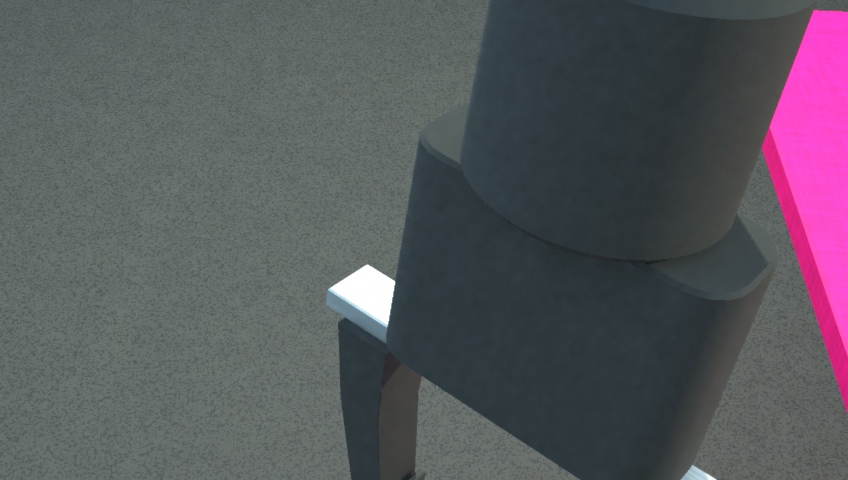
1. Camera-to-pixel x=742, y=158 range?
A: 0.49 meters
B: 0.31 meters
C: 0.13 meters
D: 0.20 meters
D
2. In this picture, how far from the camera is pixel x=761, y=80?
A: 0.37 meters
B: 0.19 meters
B
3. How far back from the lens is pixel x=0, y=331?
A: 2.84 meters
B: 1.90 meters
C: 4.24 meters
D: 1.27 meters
B
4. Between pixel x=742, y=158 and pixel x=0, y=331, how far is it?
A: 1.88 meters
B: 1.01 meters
A
